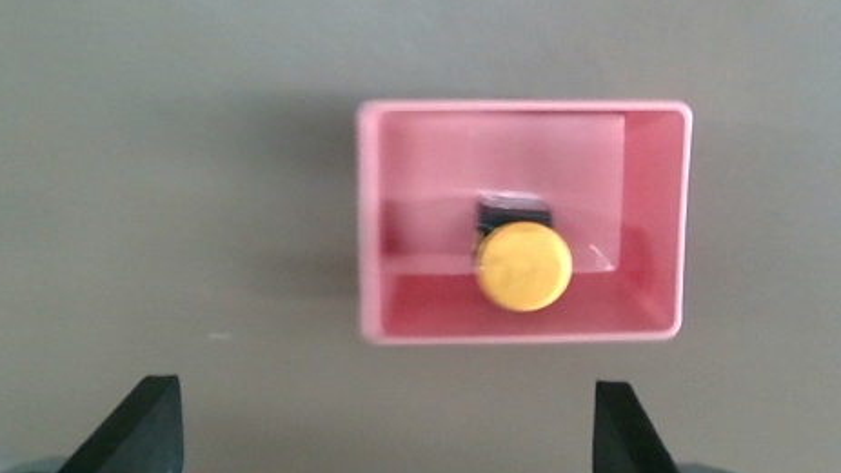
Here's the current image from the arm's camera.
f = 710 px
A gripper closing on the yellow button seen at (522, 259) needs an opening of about 41 mm.
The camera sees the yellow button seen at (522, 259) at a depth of 301 mm.
